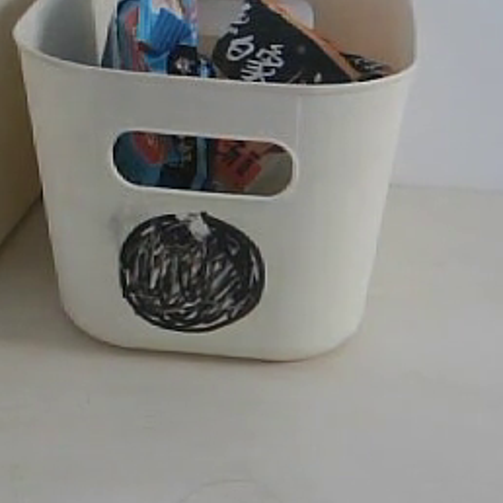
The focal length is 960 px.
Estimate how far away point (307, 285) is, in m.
0.445
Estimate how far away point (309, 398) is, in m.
0.455
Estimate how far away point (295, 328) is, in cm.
45.9
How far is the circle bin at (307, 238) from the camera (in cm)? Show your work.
Real span ≈ 15.6 cm
Opposite edges: (39, 160), (392, 160)
Apparent span = 392 − 39 = 353 px
Distance from the camera = focal length × real span / apparent span = 960 × 15.6 / 353 = 42.4 cm
